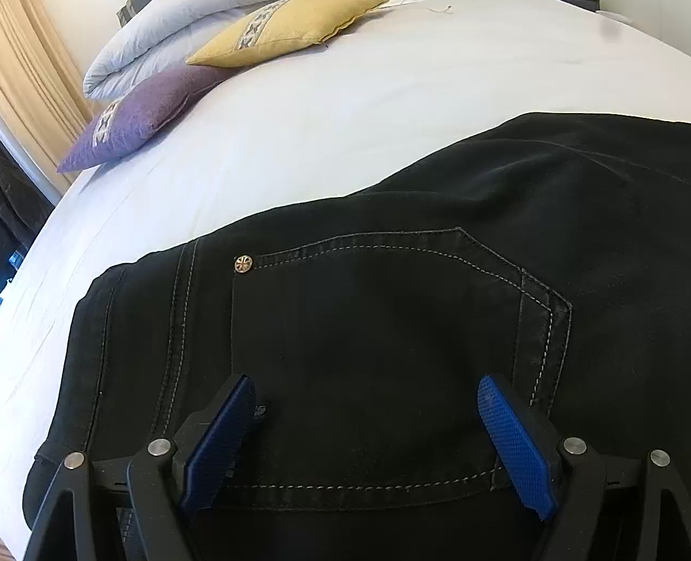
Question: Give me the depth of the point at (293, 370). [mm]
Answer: Approximately 125 mm.

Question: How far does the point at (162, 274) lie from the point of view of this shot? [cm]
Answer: It's roughly 16.9 cm from the lens.

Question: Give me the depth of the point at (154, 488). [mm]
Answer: Around 50 mm.

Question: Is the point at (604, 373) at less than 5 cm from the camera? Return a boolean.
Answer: False

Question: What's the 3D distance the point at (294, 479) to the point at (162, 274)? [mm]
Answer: Looks like 131 mm.

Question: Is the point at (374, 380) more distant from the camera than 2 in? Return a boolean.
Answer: True

